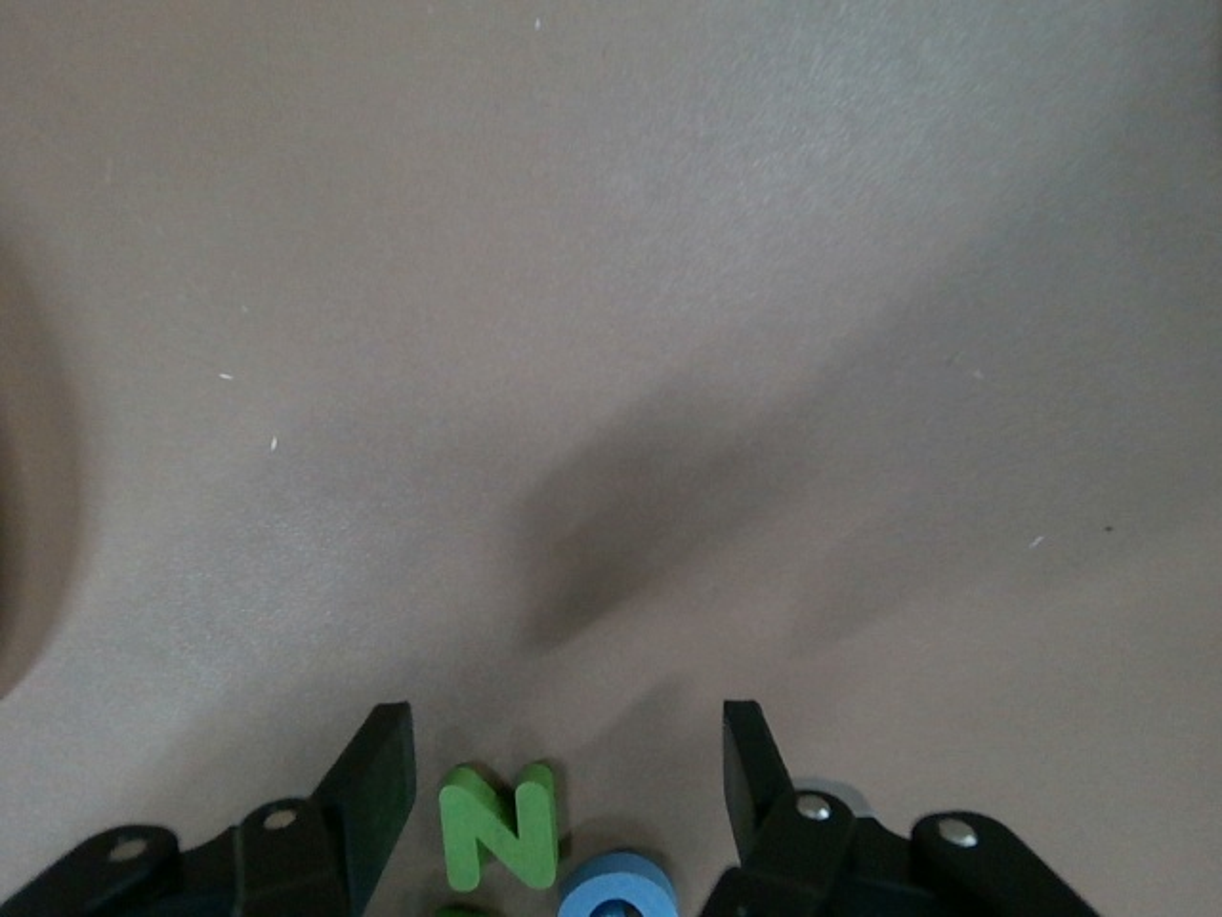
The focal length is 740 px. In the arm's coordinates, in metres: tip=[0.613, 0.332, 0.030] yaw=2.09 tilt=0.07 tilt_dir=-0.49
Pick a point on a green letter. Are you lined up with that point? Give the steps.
Green letter: at (482, 826)
Where the gripper would land: (580, 667)
Error right in the image ≈ -0.027 m
Error up in the image ≈ -0.043 m
Image right, in the arm's axes = (cos(yaw), sin(yaw)) = (cos(2.09), sin(2.09)) = (-0.496, 0.868)
Image up, in the arm's axes = (-sin(yaw), cos(yaw)) = (-0.868, -0.496)
Move = error right · image right + error up · image up = -0.027 · (-0.496, 0.868) + (-0.043) · (-0.868, -0.496) = (0.051, -0.002) m
Target = tip + move = (0.613, 0.332) + (0.051, -0.002) = (0.664, 0.330) m
Distance to move = √(0.051² + (-0.002)²) = 0.051 m
Lined up (within 0.02 m)? 0.051 ≥ 0.02, so no
